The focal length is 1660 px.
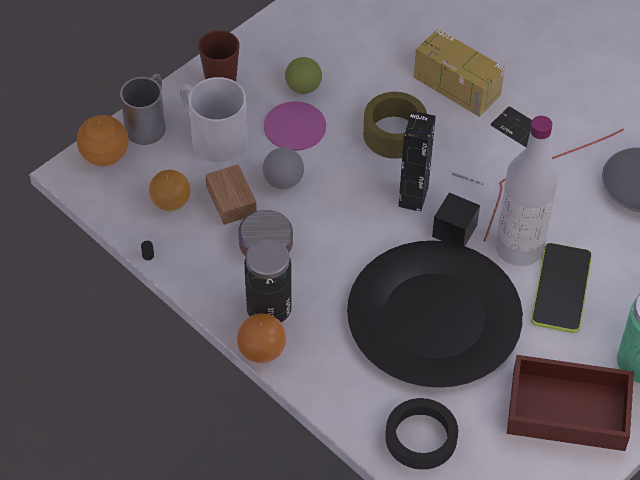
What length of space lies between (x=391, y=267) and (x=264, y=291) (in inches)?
9.28

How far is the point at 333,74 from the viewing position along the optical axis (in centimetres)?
280.6

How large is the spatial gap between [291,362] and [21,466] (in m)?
0.85

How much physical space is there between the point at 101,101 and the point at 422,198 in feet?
4.03

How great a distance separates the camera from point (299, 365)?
2.47 meters

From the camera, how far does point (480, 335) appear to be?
2.50 meters

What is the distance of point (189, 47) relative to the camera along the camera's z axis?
3725mm

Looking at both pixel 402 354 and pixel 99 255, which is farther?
pixel 99 255

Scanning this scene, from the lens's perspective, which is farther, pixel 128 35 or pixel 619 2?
pixel 128 35

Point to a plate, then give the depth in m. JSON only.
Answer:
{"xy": [435, 314], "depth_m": 2.519}

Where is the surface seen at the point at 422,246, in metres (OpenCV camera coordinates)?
(0.160, 0.010, 2.582)

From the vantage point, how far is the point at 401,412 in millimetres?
2396

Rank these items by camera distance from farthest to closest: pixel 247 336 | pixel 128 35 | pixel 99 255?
pixel 128 35 → pixel 99 255 → pixel 247 336

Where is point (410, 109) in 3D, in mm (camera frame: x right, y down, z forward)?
(149, -215, 2722)

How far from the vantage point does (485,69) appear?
271.9 centimetres

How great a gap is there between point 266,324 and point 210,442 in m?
0.77

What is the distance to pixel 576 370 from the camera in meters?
2.43

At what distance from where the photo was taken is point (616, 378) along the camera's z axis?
2.43m
